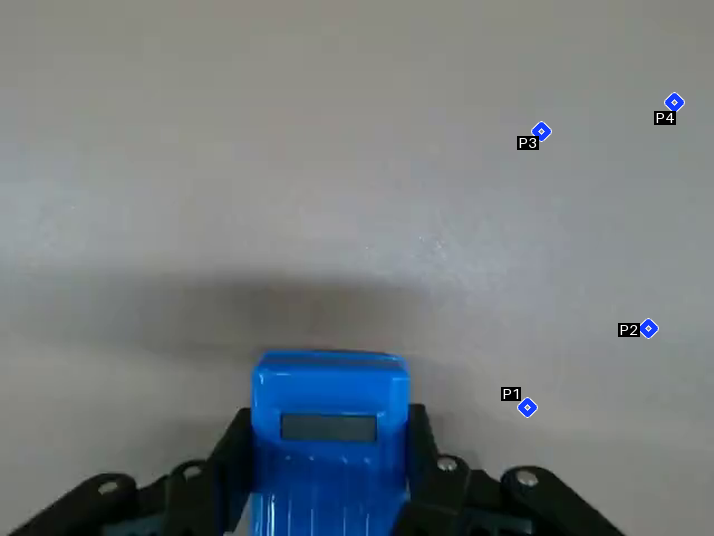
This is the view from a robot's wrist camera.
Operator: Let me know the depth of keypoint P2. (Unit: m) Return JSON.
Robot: {"answer_m": 0.166}
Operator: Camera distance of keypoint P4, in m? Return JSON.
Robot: {"answer_m": 0.169}
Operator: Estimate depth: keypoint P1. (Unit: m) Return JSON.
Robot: {"answer_m": 0.165}
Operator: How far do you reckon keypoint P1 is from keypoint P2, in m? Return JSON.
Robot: {"answer_m": 0.056}
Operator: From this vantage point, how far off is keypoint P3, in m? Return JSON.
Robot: {"answer_m": 0.169}
